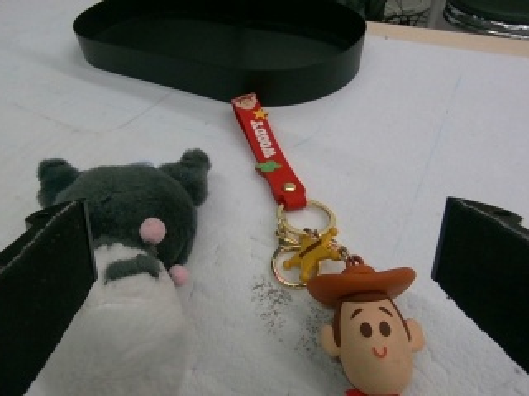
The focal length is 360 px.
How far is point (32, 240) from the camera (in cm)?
6.7
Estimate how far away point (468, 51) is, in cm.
30.3
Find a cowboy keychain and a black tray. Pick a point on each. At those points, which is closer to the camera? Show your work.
Cowboy keychain: pixel (369, 324), depth: about 12.2 cm
Black tray: pixel (222, 45), depth: about 35.8 cm
Compare the depths: 12.2 < 35.8
Closer: cowboy keychain
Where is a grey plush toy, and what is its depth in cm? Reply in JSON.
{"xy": [126, 248], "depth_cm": 12.9}
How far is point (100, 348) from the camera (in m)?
0.102
